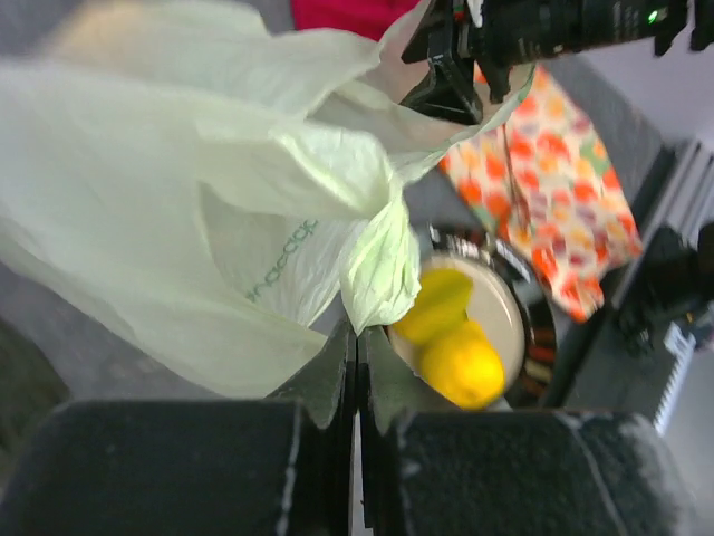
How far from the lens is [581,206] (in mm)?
531

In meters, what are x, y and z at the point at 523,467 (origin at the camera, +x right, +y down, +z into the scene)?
(0.011, 0.014, 0.031)

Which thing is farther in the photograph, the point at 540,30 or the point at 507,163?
the point at 507,163

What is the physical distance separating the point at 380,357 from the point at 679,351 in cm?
61.2

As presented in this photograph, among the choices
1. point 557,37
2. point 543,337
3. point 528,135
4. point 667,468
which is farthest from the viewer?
point 528,135

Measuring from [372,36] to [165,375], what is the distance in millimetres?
446

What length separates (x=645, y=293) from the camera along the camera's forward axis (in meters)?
0.556

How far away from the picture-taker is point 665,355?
546mm

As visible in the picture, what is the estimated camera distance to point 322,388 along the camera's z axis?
0.087 meters

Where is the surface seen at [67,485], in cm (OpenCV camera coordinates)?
(-2.1, 1.5, 3.0)

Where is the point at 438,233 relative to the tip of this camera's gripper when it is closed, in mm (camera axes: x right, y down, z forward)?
(83, -57, 323)

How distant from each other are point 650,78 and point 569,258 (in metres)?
0.392

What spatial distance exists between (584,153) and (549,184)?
8.2 centimetres

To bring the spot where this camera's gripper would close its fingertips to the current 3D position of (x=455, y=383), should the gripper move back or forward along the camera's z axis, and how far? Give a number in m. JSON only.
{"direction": "forward", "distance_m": 0.234}

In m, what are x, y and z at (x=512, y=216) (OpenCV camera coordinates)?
(0.176, -0.063, 0.514)

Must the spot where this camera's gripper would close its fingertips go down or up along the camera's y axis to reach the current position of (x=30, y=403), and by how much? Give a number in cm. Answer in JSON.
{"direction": "down", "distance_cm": 8.2}

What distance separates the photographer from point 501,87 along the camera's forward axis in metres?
0.316

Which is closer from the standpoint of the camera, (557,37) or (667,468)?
(667,468)

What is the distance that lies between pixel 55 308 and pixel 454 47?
1.210ft

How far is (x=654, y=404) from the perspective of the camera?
20.31 inches

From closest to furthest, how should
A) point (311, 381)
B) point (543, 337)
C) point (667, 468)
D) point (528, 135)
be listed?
point (667, 468) → point (311, 381) → point (543, 337) → point (528, 135)

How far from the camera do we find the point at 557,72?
0.655 metres

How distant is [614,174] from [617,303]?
0.553ft

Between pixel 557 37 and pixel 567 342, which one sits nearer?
pixel 557 37

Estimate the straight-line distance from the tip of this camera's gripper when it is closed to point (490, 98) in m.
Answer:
0.255

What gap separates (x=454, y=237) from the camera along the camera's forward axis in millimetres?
477

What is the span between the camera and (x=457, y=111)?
0.333 metres
